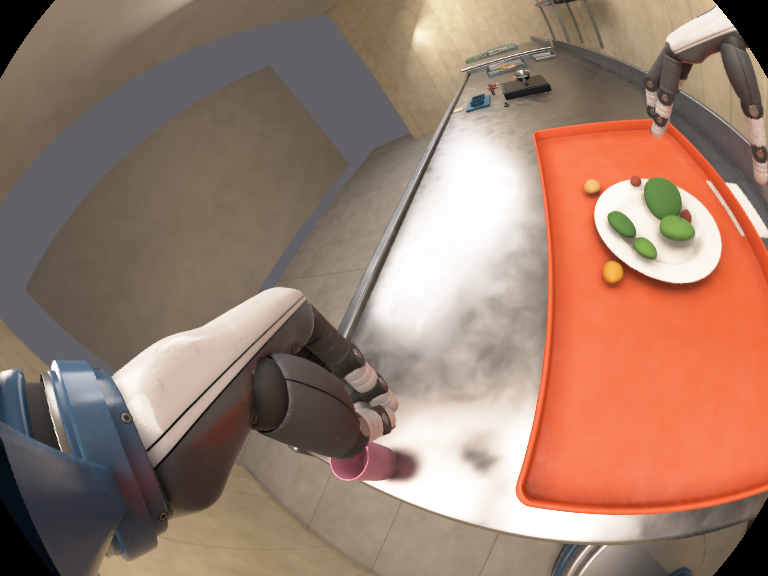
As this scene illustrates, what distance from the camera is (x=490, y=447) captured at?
293 mm

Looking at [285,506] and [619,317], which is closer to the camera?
[619,317]

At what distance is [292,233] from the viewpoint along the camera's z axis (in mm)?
4129

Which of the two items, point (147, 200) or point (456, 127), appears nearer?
point (456, 127)

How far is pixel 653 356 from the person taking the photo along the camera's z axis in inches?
8.41

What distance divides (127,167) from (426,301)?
3963 mm

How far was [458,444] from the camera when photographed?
0.320m

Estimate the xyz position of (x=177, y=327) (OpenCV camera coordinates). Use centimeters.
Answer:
(-262.6, 50.2, 261.0)

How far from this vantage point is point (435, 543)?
77.8 cm

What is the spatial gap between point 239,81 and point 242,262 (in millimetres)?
3257

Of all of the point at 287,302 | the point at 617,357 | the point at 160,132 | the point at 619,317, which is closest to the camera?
the point at 287,302

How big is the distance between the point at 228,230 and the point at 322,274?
5.745 feet

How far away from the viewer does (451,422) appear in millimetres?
348

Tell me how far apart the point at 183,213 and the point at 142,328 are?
61.97 inches

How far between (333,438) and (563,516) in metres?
0.323

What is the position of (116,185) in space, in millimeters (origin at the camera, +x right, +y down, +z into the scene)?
(-3316, -1271, 1868)

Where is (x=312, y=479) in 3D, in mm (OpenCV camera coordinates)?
(-449, 1203, 1310)

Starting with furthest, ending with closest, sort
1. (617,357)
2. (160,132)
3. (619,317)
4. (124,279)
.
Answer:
1. (160,132)
2. (124,279)
3. (619,317)
4. (617,357)

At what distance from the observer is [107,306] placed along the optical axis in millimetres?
1856

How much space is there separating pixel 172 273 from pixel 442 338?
3.523 m

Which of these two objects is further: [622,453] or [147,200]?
[147,200]

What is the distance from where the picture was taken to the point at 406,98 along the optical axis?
349.4 cm

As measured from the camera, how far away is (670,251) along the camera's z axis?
0.827ft
